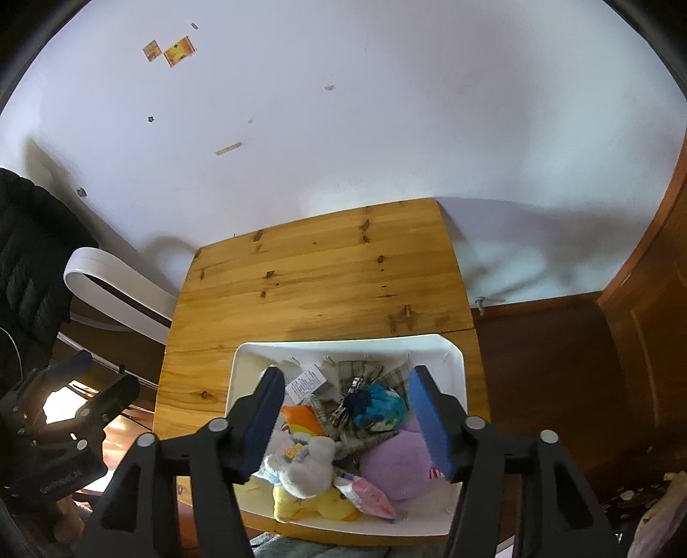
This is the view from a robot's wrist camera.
As the crow flies, the white wall at (386, 129) to point (303, 243) is two hundred ninety-one millimetres.
From the viewpoint of this photo, the yellow plush at (308, 506) is two hundred twenty-four millimetres away.
In the real scene, point (235, 307) and the purple plush at (399, 463) are separated by four hundred twenty-two millimetres, point to point.
The camera depth at the plaid cloth at (365, 377) is three hundred fifty millimetres.
A straight line from the white bin at (451, 347) to the yellow plush at (308, 506) would be two hundred fifty-eight millimetres long.
From the camera's viewpoint, the closer of the white wall at (386, 129) and the blue drawstring pouch at (379, 408) is the blue drawstring pouch.
